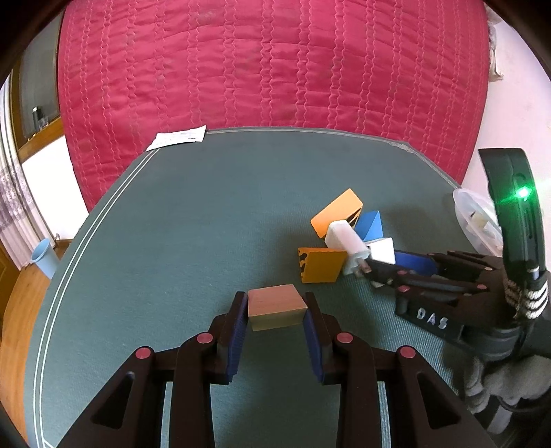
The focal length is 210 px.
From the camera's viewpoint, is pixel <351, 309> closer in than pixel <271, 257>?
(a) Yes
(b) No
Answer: (a)
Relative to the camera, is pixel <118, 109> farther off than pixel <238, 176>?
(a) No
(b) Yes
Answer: (b)
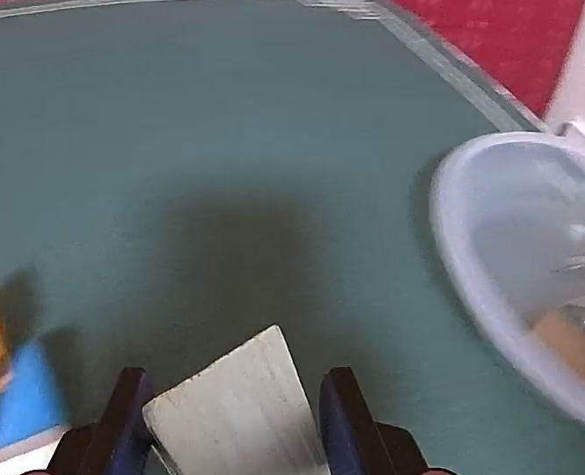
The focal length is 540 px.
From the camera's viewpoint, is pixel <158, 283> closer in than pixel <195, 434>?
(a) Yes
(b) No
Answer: (b)
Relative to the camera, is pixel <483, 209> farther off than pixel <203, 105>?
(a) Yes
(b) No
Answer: (b)
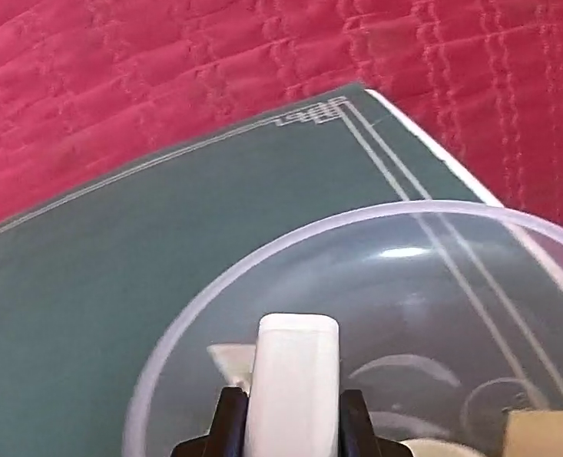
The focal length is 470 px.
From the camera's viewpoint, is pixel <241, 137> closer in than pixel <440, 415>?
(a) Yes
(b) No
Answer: (b)
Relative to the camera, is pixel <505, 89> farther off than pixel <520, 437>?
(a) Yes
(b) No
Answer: (a)
